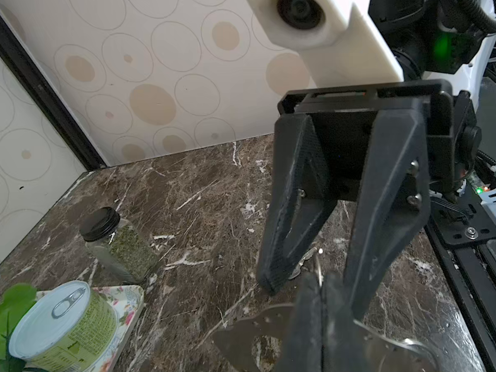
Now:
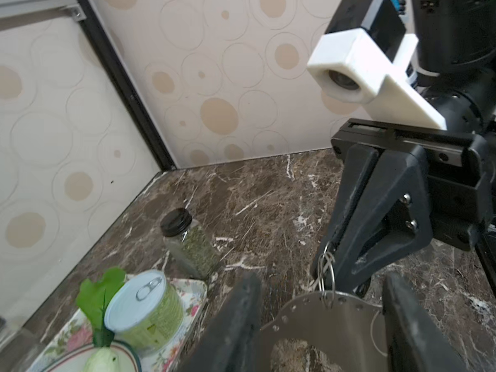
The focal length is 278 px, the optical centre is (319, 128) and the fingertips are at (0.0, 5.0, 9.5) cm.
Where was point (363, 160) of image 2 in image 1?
[296, 131]
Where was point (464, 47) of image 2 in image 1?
[392, 1]
